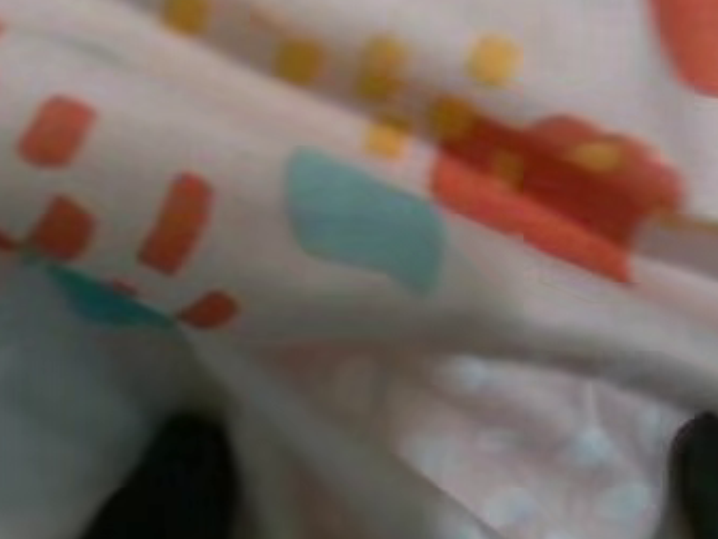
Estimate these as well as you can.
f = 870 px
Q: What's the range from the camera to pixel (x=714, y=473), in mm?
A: 98 mm
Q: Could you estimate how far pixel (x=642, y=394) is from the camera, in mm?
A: 99 mm
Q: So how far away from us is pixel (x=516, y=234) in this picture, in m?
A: 0.083 m
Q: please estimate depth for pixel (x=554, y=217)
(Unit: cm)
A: 8.7 cm
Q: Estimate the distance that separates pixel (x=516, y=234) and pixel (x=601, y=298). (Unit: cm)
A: 1.3 cm
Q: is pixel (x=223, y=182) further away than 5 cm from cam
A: yep
